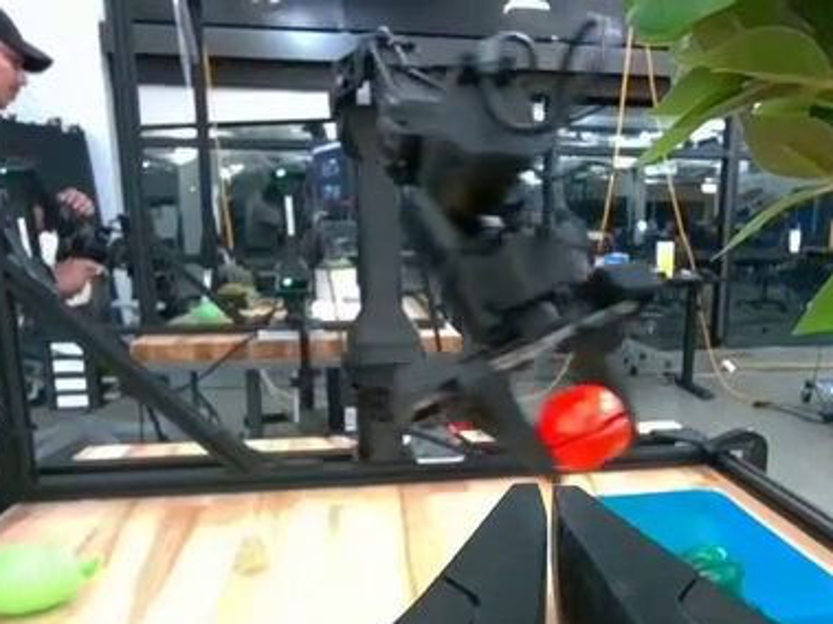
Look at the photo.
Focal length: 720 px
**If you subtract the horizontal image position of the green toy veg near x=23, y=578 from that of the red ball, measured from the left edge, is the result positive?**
yes

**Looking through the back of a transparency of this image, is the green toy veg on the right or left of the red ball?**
right

